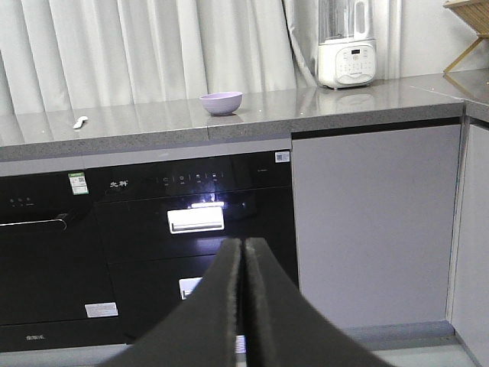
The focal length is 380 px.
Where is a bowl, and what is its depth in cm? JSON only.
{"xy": [220, 103], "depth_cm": 112.2}
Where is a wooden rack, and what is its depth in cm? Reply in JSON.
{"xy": [470, 18], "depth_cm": 139.9}
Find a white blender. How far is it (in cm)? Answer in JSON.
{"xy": [345, 46], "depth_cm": 137.1}
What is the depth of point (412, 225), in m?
1.133
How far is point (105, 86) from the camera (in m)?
1.636
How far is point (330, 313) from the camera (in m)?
1.248
